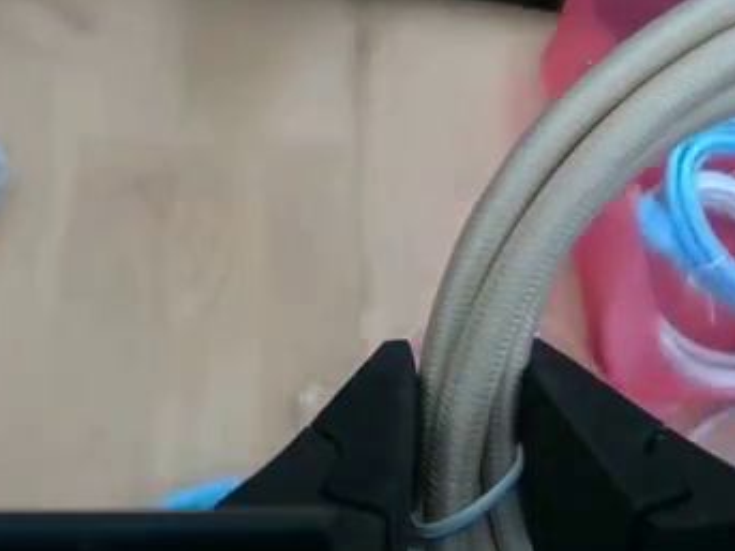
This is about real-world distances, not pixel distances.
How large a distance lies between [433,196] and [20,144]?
0.696 ft

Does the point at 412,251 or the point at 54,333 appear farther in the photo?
the point at 412,251

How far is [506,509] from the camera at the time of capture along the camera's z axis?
0.096 meters

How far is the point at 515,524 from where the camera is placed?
0.095 metres

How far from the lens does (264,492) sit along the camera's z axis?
2.44 inches

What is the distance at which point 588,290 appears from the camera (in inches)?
14.36

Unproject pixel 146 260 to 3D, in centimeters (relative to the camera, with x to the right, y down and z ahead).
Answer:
(-10.5, -0.7, 33.4)

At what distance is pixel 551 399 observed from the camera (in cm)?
8.1

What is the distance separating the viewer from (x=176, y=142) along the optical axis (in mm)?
361

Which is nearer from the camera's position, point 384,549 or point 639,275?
point 384,549

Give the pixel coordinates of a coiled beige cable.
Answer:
[622,95]

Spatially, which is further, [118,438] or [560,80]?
[560,80]

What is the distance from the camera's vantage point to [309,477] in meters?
0.064

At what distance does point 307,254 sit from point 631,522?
0.302 metres

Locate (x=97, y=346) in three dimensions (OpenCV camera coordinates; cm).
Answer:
(-12.0, 3.1, 31.4)

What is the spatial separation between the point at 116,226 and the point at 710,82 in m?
0.298

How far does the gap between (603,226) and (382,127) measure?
134mm

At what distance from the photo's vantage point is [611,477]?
0.064 m
